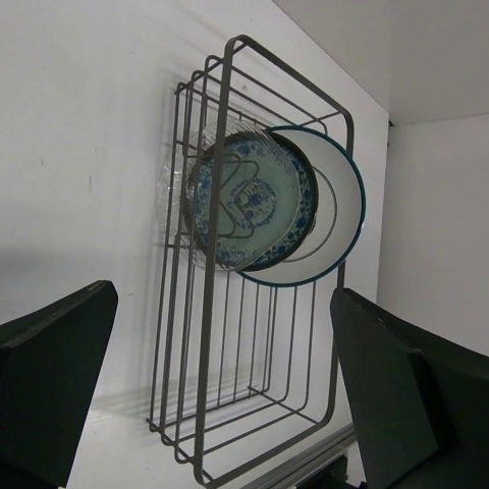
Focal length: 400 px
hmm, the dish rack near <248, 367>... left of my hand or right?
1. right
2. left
1. right
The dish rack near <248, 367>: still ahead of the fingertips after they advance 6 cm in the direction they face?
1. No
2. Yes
2. Yes
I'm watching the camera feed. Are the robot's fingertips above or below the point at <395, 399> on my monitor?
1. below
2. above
2. above
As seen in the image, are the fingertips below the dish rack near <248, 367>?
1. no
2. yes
1. no
